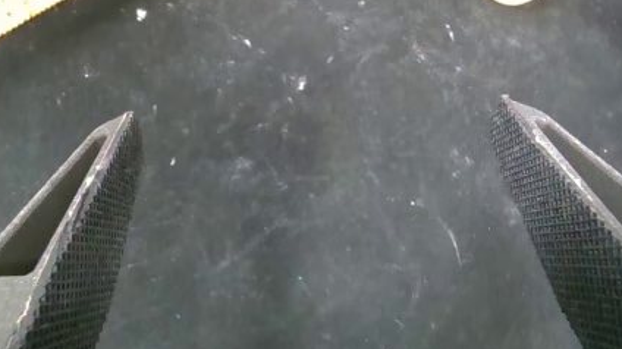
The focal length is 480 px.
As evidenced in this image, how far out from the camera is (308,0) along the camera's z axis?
0.264 metres

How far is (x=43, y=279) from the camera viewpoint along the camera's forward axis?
7.4 cm

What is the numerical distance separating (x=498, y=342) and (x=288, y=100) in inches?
6.20

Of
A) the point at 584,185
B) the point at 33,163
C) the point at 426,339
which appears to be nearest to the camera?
the point at 584,185

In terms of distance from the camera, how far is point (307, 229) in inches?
9.09

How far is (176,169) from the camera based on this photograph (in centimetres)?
22.2

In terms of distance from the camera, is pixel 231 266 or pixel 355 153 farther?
pixel 355 153

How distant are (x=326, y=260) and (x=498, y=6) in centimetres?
19.7

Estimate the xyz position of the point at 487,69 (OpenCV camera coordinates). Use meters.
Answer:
(0.105, -0.063, 0.284)

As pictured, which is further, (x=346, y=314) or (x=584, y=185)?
(x=346, y=314)

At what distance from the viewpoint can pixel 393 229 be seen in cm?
24.3

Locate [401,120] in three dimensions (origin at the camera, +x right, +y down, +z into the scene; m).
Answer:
(0.049, -0.029, 0.260)

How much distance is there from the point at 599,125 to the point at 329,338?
210mm

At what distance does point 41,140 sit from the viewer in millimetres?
209

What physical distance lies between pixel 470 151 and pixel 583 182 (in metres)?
0.177

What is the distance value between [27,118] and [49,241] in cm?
15.9

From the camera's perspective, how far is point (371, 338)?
226mm

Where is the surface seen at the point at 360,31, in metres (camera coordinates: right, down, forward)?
(0.028, -0.082, 0.267)

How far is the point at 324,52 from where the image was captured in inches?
10.16

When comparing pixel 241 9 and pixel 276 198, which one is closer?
pixel 276 198

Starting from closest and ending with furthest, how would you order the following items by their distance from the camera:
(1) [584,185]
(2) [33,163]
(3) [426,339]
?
(1) [584,185] → (2) [33,163] → (3) [426,339]

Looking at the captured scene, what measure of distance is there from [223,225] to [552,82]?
8.54 inches

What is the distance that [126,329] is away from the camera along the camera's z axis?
0.659 ft
